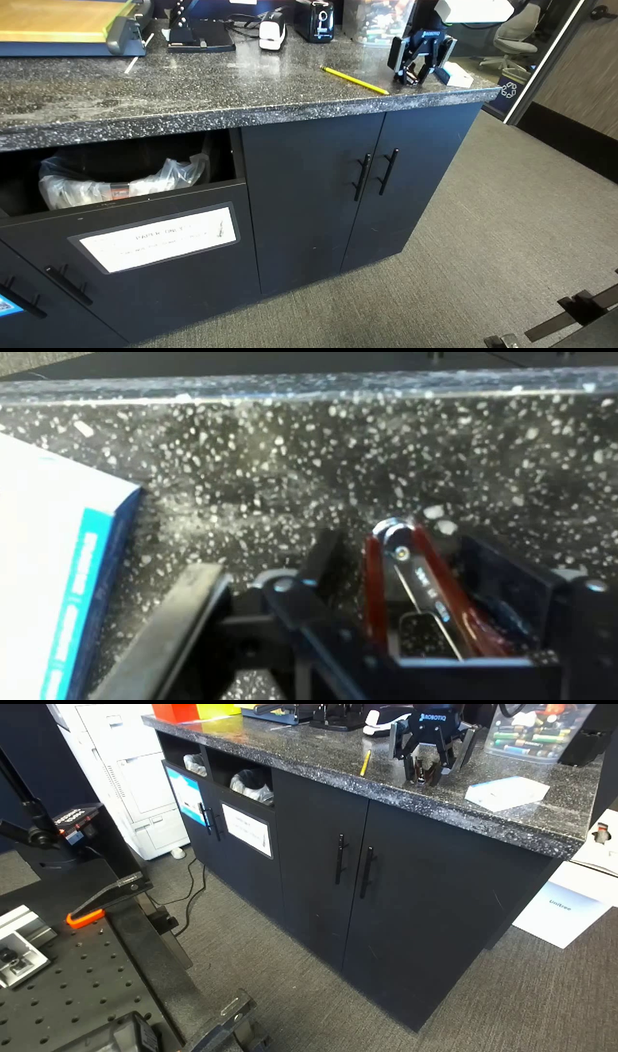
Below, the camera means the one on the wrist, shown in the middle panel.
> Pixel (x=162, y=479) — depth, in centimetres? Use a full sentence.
In this image, the depth of pixel (x=162, y=479) is roughly 16.0 centimetres.
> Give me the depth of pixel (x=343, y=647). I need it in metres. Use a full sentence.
Measured from the camera, pixel (x=343, y=647) is 0.093 metres away.
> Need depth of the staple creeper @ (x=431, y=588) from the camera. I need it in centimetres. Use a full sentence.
The z-distance from the camera to the staple creeper @ (x=431, y=588) is 15.1 centimetres.
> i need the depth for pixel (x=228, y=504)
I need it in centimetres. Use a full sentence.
The estimated depth of pixel (x=228, y=504) from the camera is 16.3 centimetres.
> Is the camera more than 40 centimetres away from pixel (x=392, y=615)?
No.
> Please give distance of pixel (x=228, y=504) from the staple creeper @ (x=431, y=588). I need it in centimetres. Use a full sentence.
Going straight from pixel (x=228, y=504) to the staple creeper @ (x=431, y=588) covers 7.2 centimetres.
